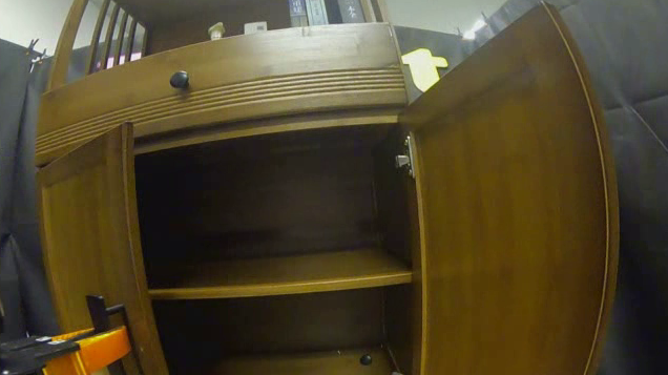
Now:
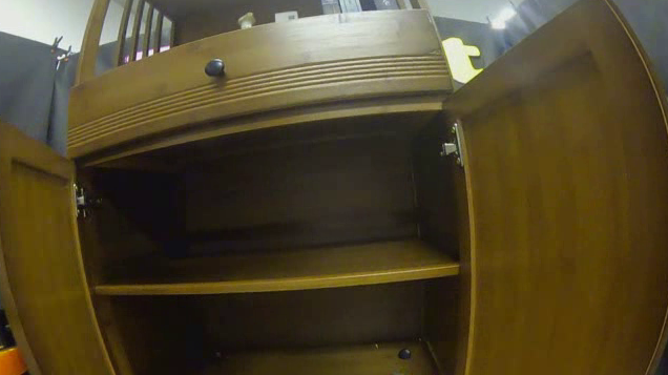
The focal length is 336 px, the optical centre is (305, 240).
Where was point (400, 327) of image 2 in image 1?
[362, 333]
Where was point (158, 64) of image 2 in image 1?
[127, 73]
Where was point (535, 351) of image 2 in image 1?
[481, 355]
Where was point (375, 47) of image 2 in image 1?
[335, 61]
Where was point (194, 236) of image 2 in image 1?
[161, 243]
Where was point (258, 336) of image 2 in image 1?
[224, 342]
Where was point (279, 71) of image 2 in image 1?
[243, 84]
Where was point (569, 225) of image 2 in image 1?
[509, 235]
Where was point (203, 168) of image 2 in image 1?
[170, 176]
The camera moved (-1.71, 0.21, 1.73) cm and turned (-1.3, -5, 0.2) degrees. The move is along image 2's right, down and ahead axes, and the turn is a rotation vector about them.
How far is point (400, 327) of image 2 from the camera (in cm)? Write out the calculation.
Match in image 1: (362, 333)
Lens distortion: too large to triangulate
Depth by eye ≈ 81.4 cm
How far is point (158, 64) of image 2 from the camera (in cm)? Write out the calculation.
Match in image 1: (127, 73)
Lens distortion: too large to triangulate
Depth by eye ≈ 40.0 cm
